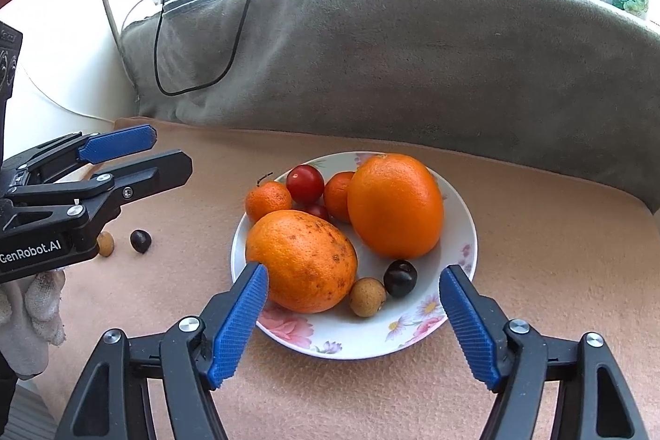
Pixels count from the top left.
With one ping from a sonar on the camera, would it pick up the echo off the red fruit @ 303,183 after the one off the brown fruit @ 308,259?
yes
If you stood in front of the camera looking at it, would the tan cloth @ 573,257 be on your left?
yes
